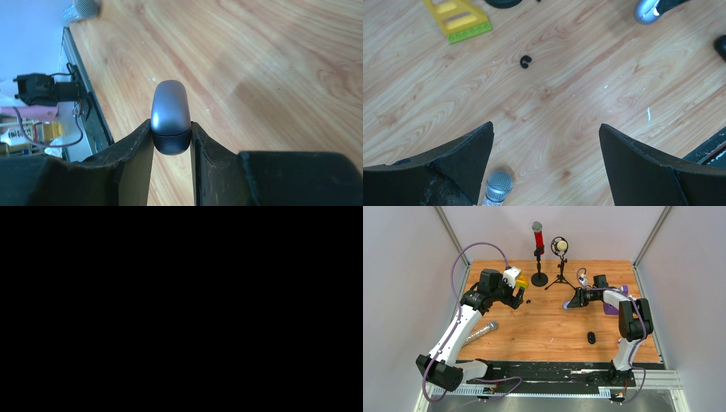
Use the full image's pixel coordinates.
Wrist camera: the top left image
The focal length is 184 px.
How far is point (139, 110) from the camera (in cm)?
33.1
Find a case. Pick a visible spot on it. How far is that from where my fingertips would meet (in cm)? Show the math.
Where the fingertips would meet: at (172, 124), depth ≈ 14.9 cm
Case: at (170, 107), depth ≈ 12.2 cm
Ahead = object depth - fingertip depth = 12.2 - 14.9 = -2.7 cm
Right of the fingertips ≈ 0.0 cm
Down from the fingertips ≈ -1.5 cm
Distance = √(ahead² + right² + down²) = √((-2.7)² + 0.0² + (-1.5)²) = 3.1 cm
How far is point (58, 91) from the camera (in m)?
0.526
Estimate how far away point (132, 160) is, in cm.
8.4
